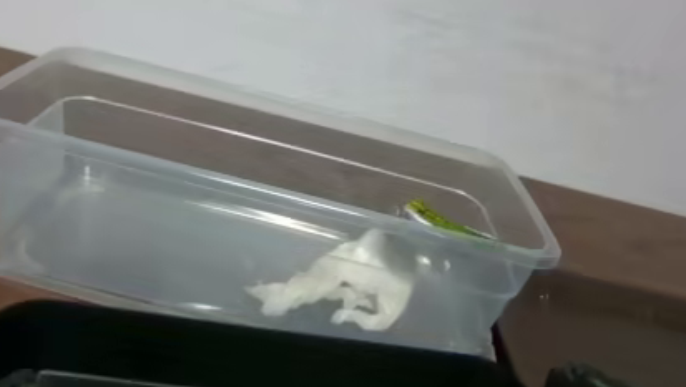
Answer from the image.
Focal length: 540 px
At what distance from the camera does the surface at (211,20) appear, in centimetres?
About 54.8 cm
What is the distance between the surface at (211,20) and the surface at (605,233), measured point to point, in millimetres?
About 457 mm
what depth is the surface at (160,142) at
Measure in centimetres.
About 38.7 cm
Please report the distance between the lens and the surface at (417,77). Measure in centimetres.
About 57.9 cm
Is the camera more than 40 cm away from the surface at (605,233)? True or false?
True
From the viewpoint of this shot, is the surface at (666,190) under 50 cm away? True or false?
False
